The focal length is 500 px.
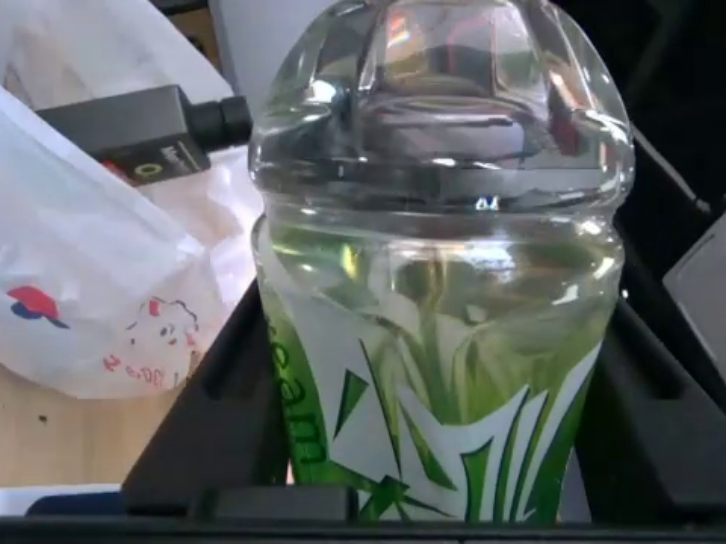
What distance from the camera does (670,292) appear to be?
2585mm

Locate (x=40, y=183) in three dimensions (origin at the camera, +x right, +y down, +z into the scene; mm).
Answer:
(-135, -37, 215)

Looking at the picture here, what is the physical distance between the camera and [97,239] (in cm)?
23.4

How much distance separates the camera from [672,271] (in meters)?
2.564

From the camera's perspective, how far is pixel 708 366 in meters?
2.411

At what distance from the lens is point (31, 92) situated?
0.354 m

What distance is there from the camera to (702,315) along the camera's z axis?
7.846 feet

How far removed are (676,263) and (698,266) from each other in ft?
0.573

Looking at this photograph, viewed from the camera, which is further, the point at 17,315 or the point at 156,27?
the point at 156,27

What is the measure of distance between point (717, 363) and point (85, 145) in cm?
282.1

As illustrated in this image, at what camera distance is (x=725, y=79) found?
7.610 feet

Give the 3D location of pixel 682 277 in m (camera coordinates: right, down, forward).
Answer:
(1.668, 0.029, 2.497)

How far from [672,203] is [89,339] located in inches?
119.93

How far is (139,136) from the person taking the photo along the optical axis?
30.2 centimetres

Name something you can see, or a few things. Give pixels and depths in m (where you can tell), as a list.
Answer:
- bottle (436, 287)
- bag (44, 259): 0.224 m

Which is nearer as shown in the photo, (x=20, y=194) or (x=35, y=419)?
(x=20, y=194)

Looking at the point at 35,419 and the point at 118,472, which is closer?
the point at 35,419

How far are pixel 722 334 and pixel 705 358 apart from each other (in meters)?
0.189
